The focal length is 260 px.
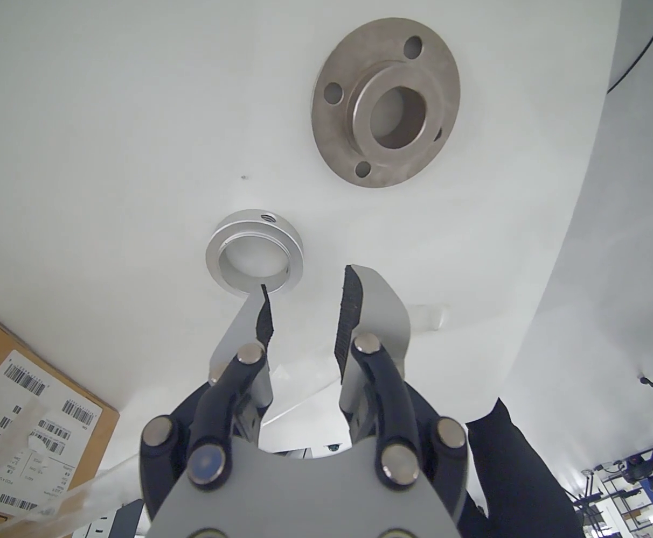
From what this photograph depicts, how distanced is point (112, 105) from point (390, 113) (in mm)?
104

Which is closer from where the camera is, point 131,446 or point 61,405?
point 61,405

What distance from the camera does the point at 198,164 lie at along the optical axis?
0.108 meters

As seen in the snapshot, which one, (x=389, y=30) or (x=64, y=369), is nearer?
(x=389, y=30)

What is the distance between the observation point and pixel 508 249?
0.486 ft

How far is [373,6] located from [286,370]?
0.217 meters

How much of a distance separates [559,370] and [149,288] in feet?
6.209

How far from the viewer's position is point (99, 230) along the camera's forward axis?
0.122 metres

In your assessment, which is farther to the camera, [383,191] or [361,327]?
[383,191]

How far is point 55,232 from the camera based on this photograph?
4.72 inches

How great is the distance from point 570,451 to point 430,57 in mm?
3280

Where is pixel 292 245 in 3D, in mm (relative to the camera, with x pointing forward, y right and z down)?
(131, -18, -11)

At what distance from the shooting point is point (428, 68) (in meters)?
0.086

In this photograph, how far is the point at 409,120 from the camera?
8.9 centimetres

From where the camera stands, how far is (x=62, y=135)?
0.307ft

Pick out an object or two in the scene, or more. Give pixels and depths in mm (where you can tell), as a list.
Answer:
- steel flange (435,82): 79 mm
- smaller silver collar ring (232,224)

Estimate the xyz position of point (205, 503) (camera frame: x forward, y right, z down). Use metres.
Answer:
(0.047, -0.024, 0.047)

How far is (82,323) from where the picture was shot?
0.161 metres
